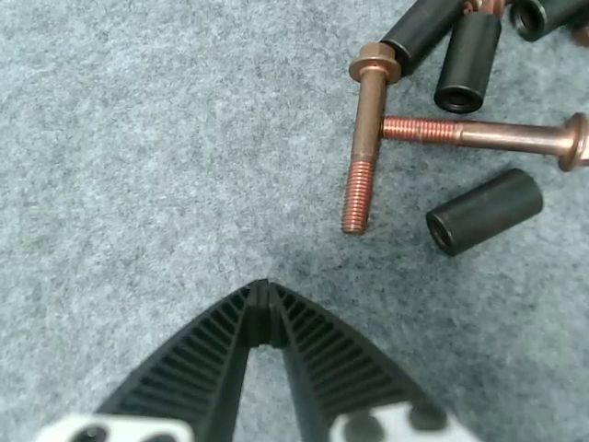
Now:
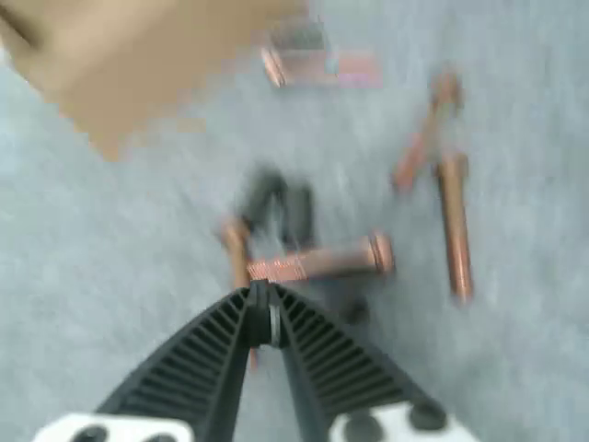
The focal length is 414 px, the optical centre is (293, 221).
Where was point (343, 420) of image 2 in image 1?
on the gripper
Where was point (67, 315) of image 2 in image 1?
[139, 114]
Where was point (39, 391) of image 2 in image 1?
[94, 193]
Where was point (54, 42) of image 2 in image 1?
out of view
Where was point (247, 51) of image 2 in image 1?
out of view
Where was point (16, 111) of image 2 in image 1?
out of view
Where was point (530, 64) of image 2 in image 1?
out of view
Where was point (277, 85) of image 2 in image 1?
out of view
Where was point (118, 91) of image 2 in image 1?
out of view
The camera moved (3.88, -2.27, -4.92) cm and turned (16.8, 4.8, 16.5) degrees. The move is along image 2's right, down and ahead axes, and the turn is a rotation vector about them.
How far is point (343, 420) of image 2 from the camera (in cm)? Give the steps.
Same point in image 1: it moves with the camera, so can't triangulate
Estimated depth: about 7.4 cm
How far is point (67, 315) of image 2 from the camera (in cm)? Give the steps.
Same point in image 1: (139, 114)
Lens distortion: small
With the camera's turn undone = (139, 114) rotated by (-16.8, -4.8, -16.5) degrees = (94, 288)
Shift in x = 94 - 67 = 27 px
Pixels from centre = 94 - 293 = -199 px
Depth = (focal length * move right - pixels from centre * move ahead) / shift = (414 * 3.88 - (-199) * (-4.92)) / 27 = (1606.32 - 979.08) / 27 = 627.24 / 27 = 23.2 cm
